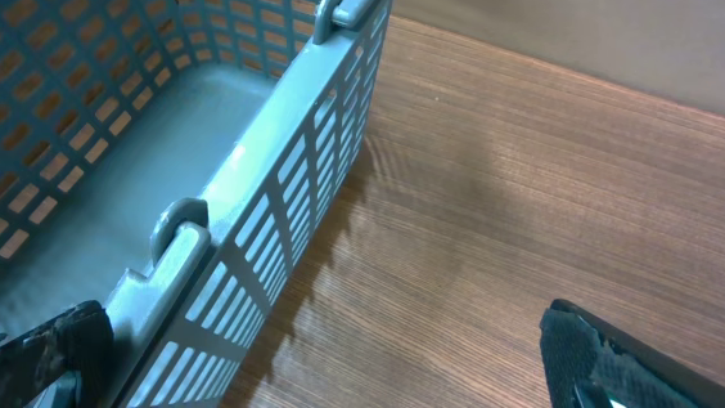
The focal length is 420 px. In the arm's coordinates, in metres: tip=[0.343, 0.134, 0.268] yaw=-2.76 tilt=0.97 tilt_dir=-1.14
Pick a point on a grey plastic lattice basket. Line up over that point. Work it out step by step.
Grey plastic lattice basket: at (86, 35)
Going straight down, the gripper lands at: (349, 386)
Gap right in the picture ~ -0.224 m
Gap up in the picture ~ 0.267 m
Picture right, in the arm's axes = (cos(yaw), sin(yaw)) = (cos(-2.76), sin(-2.76)) = (-0.928, -0.372)
Picture up, in the arm's axes = (-sin(yaw), cos(yaw)) = (0.372, -0.928)
Move = gap right * picture right + gap up * picture up = -0.224 * (-0.928, -0.372) + 0.267 * (0.372, -0.928) = (0.307, -0.164) m
Goal = tip + move = (0.343, 0.134) + (0.307, -0.164) = (0.650, -0.030) m
Distance to move = sqrt(0.307**2 + (-0.164)**2) = 0.348 m
Lined up before moving (within 0.02 m)? 0.348 >= 0.02, so no
